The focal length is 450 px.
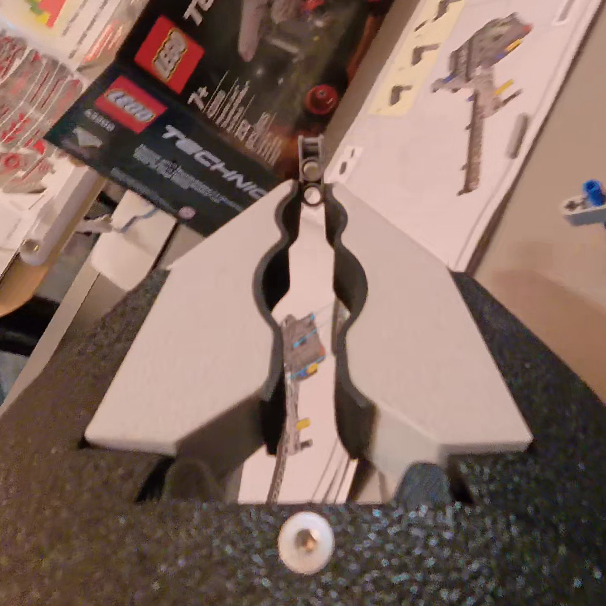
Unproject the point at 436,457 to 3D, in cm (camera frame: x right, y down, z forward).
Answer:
(1.9, 2.1, 6.7)

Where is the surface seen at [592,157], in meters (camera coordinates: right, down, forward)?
(0.121, -0.062, 0.178)

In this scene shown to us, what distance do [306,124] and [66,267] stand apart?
234.0 centimetres

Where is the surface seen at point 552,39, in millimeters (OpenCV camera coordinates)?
(125, -133, 204)

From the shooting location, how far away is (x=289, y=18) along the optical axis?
0.264 meters

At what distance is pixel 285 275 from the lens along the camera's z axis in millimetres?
108

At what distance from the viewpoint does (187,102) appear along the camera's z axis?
24.7cm

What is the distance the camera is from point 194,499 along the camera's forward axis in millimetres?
63

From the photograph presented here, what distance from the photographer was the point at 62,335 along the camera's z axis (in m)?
0.505

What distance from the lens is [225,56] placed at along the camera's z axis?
0.818 ft

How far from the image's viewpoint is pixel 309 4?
269 mm

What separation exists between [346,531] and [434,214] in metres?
0.188

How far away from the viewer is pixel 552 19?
20.9cm

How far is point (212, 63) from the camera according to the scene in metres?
0.247
